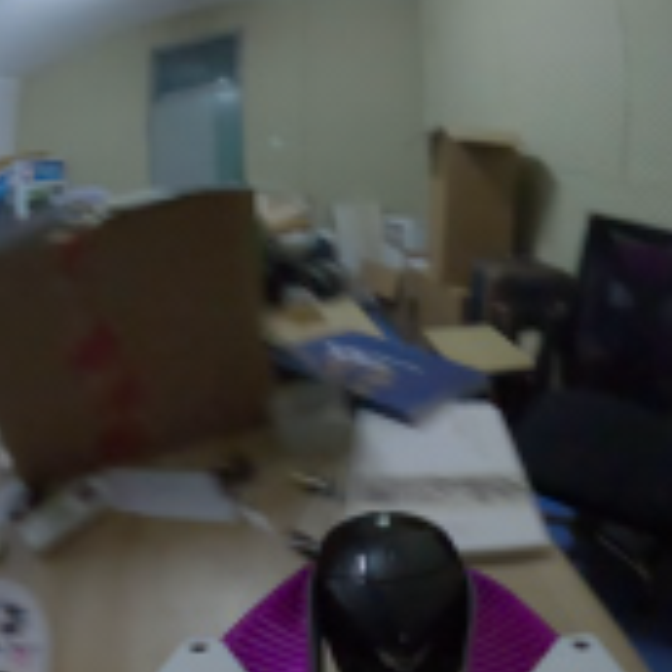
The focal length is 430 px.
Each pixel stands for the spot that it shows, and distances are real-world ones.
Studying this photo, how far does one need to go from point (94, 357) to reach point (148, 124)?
3.670 metres

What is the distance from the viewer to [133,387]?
19.04 inches

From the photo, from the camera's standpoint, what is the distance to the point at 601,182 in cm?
145.6

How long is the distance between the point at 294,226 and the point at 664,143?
1887mm

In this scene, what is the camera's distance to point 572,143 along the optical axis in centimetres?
159.7

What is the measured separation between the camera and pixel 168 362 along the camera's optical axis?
491mm

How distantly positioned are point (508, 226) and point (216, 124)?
2.671 metres

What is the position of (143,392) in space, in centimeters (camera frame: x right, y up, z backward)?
(-24.1, -6.0, -49.1)

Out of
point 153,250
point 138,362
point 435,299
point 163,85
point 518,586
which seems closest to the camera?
point 518,586

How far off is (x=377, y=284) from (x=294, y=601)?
9.485ft

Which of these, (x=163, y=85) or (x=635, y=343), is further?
(x=163, y=85)

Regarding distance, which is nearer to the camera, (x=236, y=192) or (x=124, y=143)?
(x=236, y=192)

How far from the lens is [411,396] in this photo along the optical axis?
0.542 meters

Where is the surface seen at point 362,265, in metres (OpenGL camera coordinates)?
(0.198, 0.556, -3.298)

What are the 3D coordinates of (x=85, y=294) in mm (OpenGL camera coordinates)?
(-291, 61, -431)

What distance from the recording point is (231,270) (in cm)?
48.9

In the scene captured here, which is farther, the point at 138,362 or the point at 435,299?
the point at 435,299

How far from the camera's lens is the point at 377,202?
12.098 feet

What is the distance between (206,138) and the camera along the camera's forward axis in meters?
3.337

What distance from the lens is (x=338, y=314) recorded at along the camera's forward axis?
100.4cm

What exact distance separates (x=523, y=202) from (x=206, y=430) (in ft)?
6.998

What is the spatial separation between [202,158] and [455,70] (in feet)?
7.130

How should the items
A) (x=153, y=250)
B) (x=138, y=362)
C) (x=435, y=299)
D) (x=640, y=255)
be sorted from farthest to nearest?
(x=435, y=299) > (x=640, y=255) > (x=138, y=362) > (x=153, y=250)
